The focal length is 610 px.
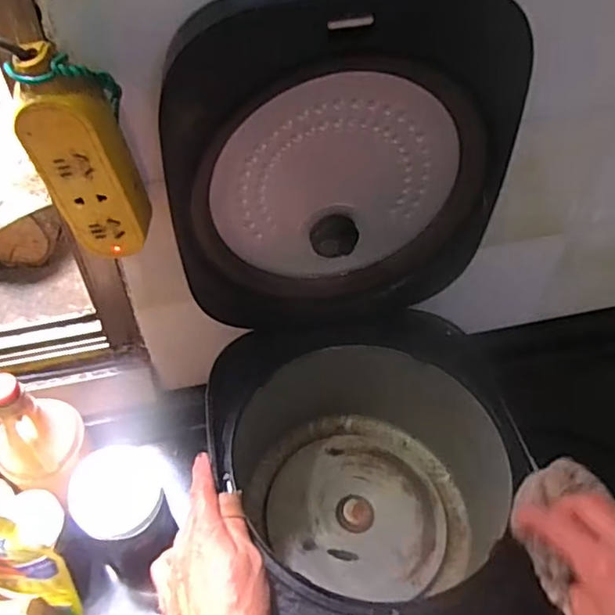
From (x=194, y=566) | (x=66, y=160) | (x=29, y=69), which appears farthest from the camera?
(x=194, y=566)

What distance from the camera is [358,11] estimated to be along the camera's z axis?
0.371 m

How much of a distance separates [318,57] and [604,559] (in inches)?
13.67

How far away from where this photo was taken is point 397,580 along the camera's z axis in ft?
1.846

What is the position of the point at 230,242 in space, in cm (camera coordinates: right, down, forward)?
(-6.4, -5.3, 49.0)

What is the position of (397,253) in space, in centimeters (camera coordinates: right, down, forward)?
(7.6, -4.7, 54.2)

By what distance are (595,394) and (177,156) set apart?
2.170ft

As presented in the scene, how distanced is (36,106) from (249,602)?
340mm

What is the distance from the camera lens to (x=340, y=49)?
0.386m

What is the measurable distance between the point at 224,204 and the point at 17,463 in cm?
30.3

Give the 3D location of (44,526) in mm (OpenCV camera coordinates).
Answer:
(-233, 194, 516)

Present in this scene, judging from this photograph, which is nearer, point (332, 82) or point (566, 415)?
point (332, 82)

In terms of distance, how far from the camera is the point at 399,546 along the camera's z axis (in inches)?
22.95

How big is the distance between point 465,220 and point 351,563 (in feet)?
1.071

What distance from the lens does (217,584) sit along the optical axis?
401 mm

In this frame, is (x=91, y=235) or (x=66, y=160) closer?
(x=66, y=160)

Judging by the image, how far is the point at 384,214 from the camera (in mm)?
513

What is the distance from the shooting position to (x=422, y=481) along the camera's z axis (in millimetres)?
624

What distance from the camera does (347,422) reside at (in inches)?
26.40

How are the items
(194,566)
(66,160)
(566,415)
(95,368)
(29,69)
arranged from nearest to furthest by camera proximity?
1. (29,69)
2. (66,160)
3. (194,566)
4. (95,368)
5. (566,415)

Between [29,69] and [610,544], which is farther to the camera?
[610,544]

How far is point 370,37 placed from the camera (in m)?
0.387

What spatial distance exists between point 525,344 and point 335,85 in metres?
0.548
